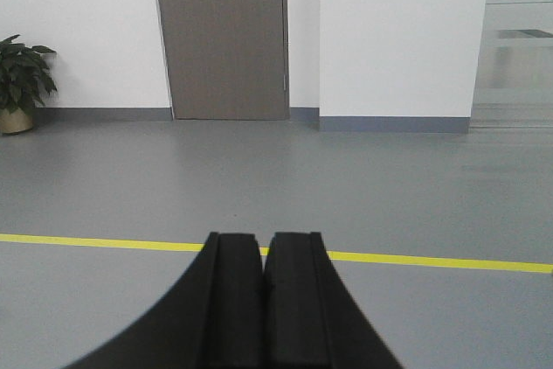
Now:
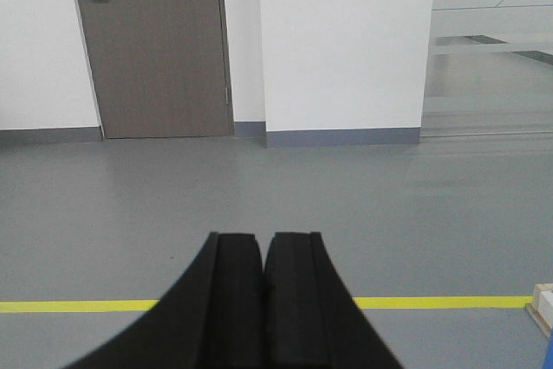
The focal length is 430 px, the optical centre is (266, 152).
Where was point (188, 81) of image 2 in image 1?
[250, 69]
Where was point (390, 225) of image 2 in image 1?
[432, 201]
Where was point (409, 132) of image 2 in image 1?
[458, 121]
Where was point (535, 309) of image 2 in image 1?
out of view
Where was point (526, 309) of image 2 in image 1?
[552, 274]
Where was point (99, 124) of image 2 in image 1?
[169, 105]
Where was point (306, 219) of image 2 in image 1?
[354, 192]
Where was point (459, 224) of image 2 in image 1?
[500, 203]
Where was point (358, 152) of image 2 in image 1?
[407, 139]
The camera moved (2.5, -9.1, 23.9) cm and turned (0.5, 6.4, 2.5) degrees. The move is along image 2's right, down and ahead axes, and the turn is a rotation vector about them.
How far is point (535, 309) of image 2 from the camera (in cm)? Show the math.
Same point in image 1: out of view, so can't triangulate
Estimated depth ~ 131.6 cm
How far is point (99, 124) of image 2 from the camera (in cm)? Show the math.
Same point in image 1: (169, 105)
Lens distortion: small
Corrected for the turn = (169, 105) rotated by (-0.5, -6.4, -2.5) degrees = (115, 113)
Shift in x = 115 - 99 = 16 px
Pixels from centre = 115 - 266 = -151 px
Depth = (focal length * move right - pixels from centre * move ahead) / shift = (430 * 2.5 - (-151) * 23.9) / 16 = (1075 - (-3608.9)) / 16 = 4683.9 / 16 = 292.7 cm
